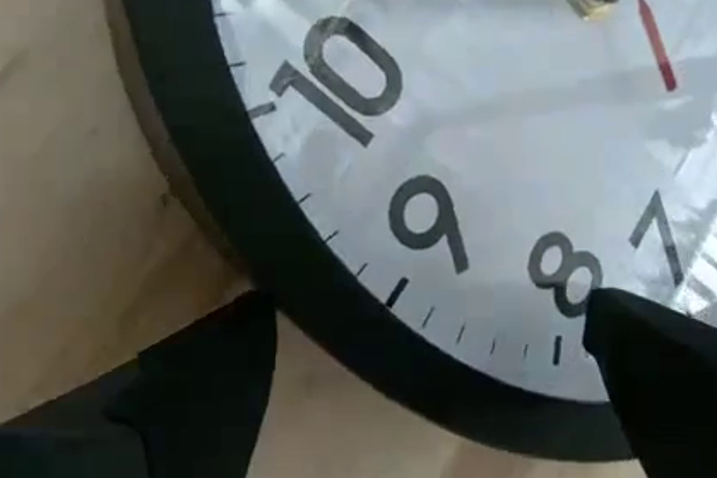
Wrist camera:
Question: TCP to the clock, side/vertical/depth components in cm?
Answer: right 1.4, up 3.5, forward 3.2

